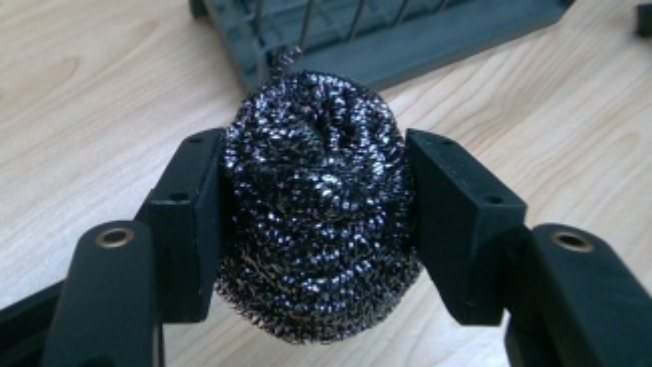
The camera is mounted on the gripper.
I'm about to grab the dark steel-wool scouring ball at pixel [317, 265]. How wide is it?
About 3.8cm.
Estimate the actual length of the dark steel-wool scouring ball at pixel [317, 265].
About 6.0cm.
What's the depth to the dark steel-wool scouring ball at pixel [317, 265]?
About 8.5cm.
